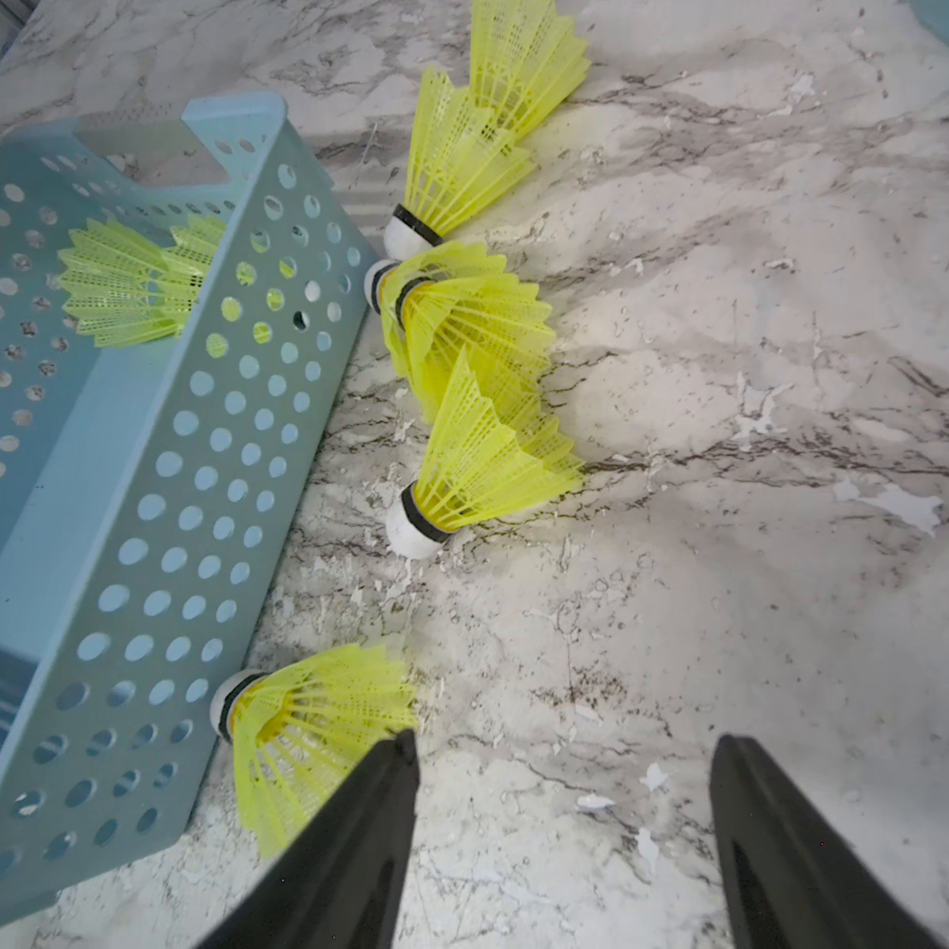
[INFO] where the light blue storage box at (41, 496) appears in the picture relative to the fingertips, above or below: Above
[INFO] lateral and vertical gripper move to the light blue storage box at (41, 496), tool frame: Left: 290 mm; down: 59 mm
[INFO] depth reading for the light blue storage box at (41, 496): 302 mm
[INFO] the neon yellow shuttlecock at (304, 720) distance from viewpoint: 192 mm
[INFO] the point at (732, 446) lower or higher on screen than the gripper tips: Higher
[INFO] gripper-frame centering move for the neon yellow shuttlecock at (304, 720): Left: 89 mm; down: 73 mm
